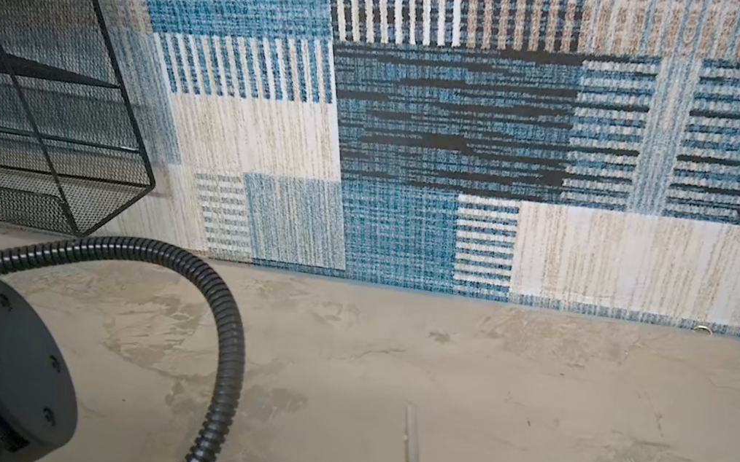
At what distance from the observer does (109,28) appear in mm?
614

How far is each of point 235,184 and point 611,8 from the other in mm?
455

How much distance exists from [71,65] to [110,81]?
2.14 inches

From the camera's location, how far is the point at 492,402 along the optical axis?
1.378 feet

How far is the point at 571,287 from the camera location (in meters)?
0.551

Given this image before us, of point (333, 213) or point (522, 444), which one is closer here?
point (522, 444)

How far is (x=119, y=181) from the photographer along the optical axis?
66.5 centimetres

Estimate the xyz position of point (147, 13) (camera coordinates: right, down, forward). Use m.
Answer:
(-0.240, -0.220, 0.592)

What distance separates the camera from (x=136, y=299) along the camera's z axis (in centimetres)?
58.7

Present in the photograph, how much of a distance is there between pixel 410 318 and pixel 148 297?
0.993 feet

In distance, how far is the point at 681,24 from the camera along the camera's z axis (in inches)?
16.77

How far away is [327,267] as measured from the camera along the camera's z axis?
650mm

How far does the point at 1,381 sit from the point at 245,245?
52.6cm

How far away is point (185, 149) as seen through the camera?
65.1 cm

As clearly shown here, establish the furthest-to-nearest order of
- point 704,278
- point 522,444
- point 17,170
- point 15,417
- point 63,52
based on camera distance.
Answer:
point 17,170 → point 63,52 → point 704,278 → point 522,444 → point 15,417

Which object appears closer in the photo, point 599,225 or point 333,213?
point 599,225

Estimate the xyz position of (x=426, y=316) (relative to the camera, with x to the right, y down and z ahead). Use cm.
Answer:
(6.4, 9.0, 53.5)

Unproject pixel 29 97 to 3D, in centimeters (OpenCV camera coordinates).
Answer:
(-41.7, -15.0, 67.3)

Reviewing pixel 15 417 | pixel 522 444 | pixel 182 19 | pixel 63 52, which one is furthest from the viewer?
pixel 63 52

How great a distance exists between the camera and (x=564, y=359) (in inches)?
18.16

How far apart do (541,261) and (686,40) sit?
0.244m

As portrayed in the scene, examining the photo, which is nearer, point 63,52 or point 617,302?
point 617,302

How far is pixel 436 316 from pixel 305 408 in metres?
0.176
